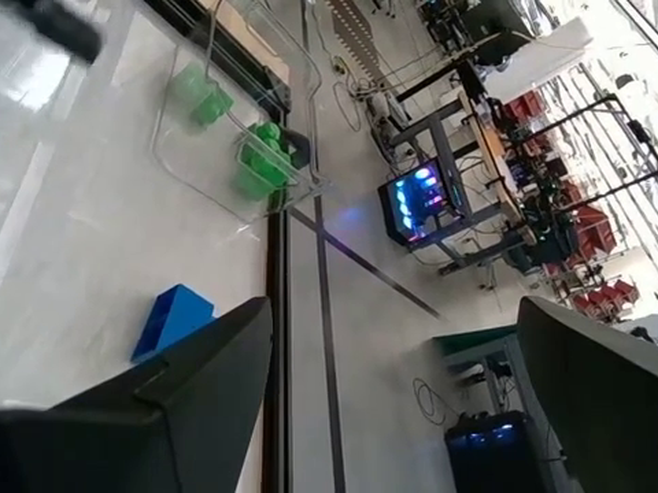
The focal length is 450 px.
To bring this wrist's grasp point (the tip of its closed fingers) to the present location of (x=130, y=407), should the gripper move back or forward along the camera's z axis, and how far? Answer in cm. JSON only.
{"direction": "back", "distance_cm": 5.0}

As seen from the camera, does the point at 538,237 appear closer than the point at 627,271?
Yes

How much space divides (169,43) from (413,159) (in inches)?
133.72

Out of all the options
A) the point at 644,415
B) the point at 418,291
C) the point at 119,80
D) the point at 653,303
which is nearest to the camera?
the point at 644,415

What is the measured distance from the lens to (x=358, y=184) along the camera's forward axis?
3185 millimetres

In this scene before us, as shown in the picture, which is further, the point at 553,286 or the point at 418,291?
the point at 553,286

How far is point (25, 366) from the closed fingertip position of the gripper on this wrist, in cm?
27.5

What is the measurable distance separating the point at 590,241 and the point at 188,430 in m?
4.563

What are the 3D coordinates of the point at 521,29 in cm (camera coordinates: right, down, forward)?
(146.9, -165.6, 330.1)

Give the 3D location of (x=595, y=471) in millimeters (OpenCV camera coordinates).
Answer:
(47, 40, 76)

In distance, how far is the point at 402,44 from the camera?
169.42 inches

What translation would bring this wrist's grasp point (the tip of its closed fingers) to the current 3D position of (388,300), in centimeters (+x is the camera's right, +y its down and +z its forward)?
(36.4, 32.3, 269.2)

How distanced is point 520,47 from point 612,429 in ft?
12.723

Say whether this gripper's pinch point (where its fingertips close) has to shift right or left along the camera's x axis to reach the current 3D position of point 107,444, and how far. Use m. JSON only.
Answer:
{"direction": "left", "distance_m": 0.039}

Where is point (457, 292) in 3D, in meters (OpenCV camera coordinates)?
(1.142, 0.407, 3.909)

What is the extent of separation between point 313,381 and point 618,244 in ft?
11.600

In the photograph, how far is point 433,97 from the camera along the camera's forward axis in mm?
4359

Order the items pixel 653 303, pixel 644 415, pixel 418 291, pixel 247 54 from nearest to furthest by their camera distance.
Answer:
pixel 644 415, pixel 247 54, pixel 418 291, pixel 653 303

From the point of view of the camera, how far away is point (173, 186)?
458 millimetres

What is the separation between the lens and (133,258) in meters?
0.383

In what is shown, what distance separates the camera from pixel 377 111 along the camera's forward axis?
12.559ft

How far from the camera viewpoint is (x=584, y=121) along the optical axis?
349.4cm

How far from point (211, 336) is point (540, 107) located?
440.6cm

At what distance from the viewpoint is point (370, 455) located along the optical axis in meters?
1.979

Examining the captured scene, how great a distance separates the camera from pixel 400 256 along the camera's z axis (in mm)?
3274

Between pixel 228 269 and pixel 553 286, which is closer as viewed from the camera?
pixel 228 269

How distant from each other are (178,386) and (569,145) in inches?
162.78
